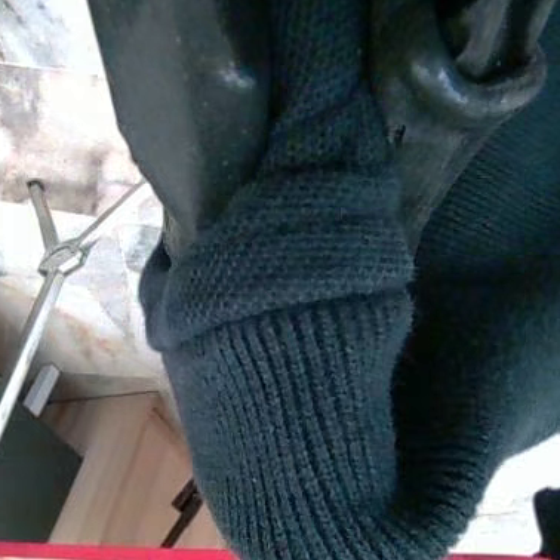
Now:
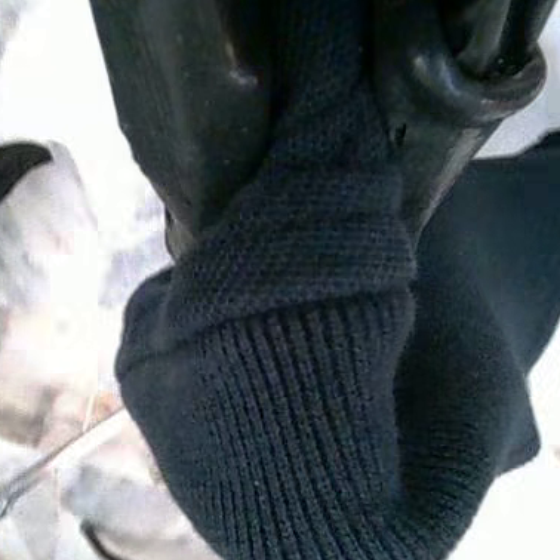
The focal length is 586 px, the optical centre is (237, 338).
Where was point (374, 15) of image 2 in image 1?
on the gripper
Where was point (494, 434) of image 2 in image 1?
on the gripper
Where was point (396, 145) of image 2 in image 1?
on the gripper
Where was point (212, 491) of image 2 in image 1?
on the gripper
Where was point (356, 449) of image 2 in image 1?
on the gripper
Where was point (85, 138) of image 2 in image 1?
out of view
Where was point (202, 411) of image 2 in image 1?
on the gripper
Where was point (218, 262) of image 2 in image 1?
on the gripper
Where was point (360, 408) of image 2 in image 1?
on the gripper
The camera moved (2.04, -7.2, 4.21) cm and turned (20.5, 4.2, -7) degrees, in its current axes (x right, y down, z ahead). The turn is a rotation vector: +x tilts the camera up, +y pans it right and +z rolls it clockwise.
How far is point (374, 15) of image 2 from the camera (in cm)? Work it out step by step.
In image 1: it moves with the camera, so can't triangulate
Estimated depth ~ 5.6 cm
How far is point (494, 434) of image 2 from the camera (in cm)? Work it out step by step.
In image 1: it moves with the camera, so can't triangulate
Estimated depth ~ 7.7 cm
